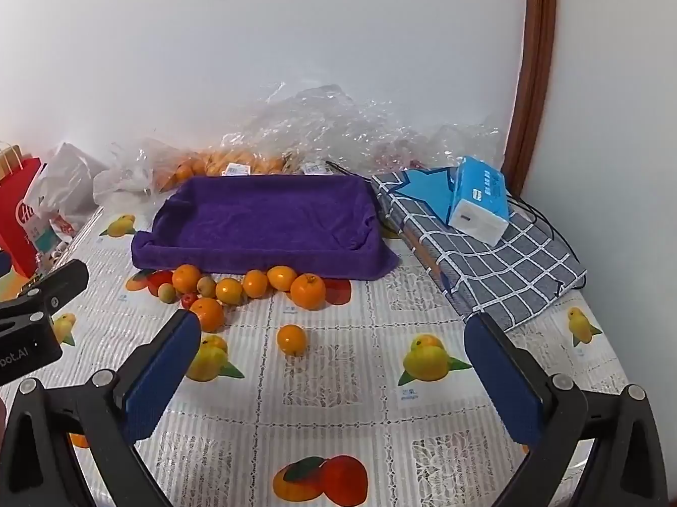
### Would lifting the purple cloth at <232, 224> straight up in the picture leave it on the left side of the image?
yes

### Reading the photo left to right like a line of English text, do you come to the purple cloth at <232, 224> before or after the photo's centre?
before

